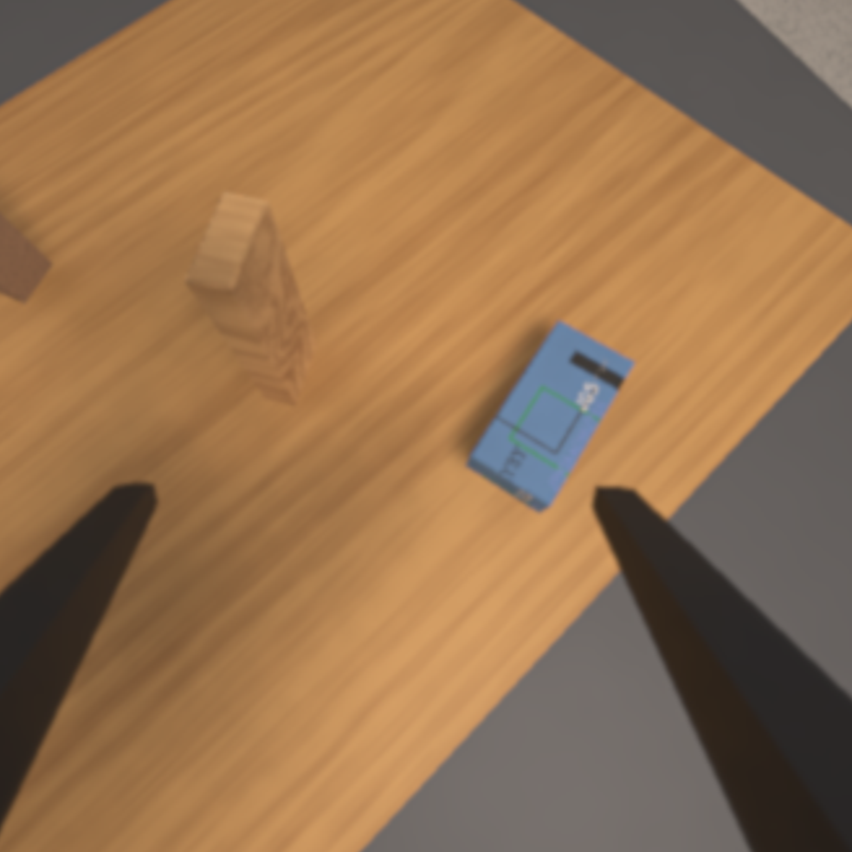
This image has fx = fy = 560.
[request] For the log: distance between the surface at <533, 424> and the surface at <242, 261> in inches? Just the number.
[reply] 4.8
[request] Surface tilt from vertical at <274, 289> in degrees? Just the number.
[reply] 0
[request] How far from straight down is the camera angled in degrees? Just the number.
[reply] 17
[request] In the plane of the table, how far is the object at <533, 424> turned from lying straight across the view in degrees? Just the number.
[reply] 57
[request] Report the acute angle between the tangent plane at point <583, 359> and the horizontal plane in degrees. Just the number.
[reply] 0
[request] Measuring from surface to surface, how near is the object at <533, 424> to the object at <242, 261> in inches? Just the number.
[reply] 3.0
